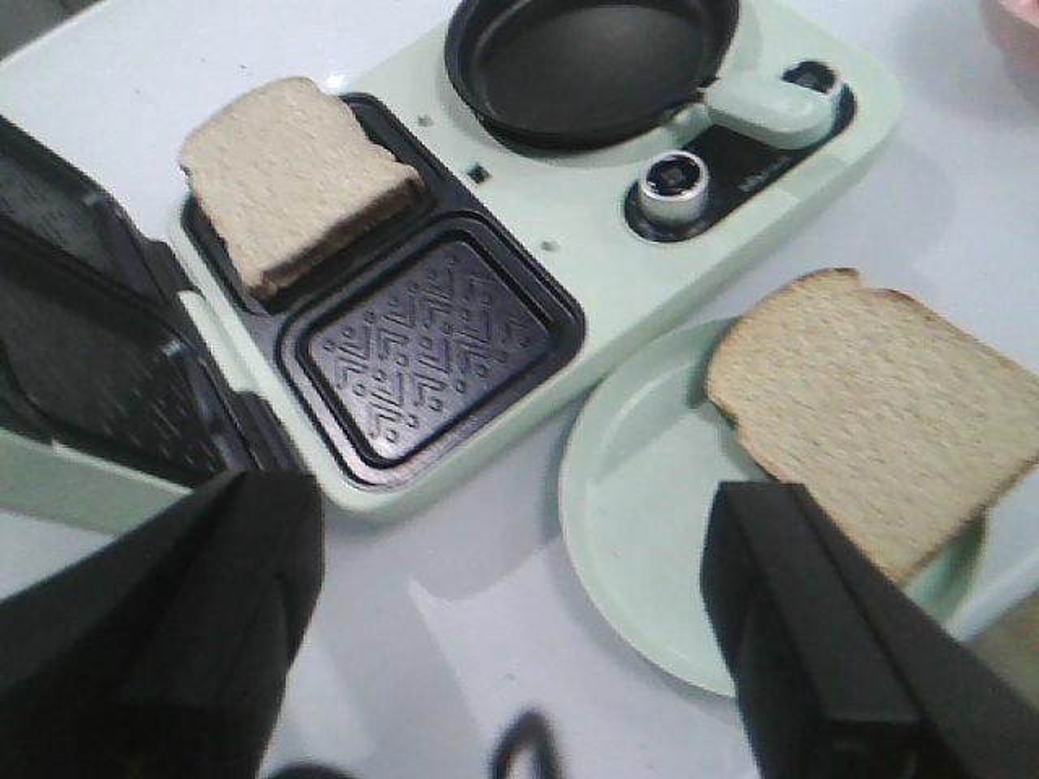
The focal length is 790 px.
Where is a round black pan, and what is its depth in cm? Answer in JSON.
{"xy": [572, 73], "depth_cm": 46.4}
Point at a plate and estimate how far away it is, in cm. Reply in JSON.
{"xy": [651, 450], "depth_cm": 39.9}
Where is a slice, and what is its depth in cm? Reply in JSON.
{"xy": [856, 396], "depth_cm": 37.3}
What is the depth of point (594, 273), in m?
0.390
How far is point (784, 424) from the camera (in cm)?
37.9
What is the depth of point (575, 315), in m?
0.381
